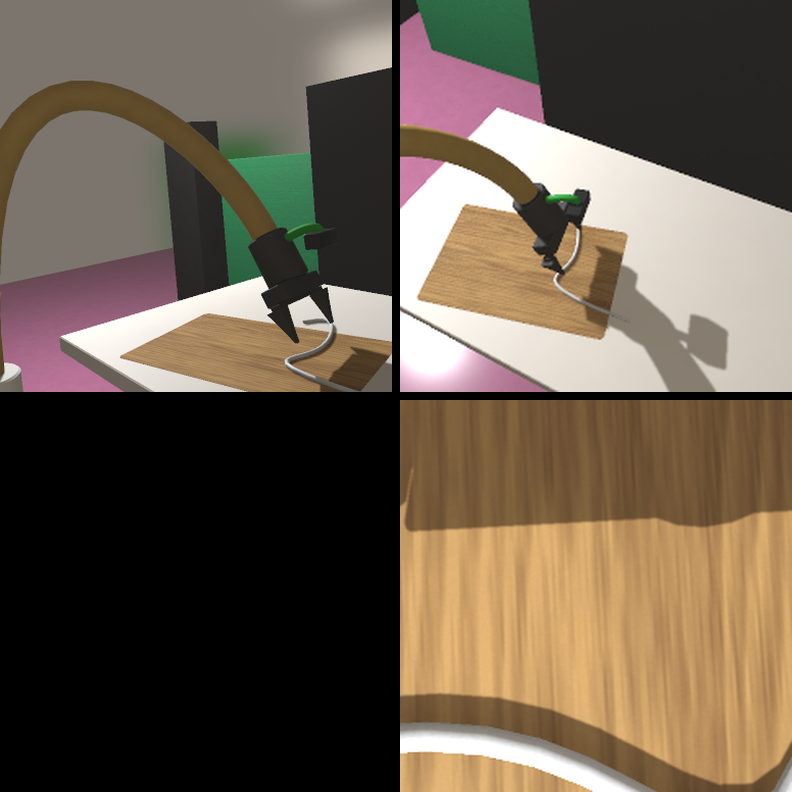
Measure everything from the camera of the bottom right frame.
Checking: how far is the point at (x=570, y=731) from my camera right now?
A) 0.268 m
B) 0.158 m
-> B
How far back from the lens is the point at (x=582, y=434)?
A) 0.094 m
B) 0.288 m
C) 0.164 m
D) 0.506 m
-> C
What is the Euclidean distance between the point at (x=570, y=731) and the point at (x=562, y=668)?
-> 0.014 m
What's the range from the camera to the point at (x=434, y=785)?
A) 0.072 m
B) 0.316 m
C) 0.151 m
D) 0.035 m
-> C
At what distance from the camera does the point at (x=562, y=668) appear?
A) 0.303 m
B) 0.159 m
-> B
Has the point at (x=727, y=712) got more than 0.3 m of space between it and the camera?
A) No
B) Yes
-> A
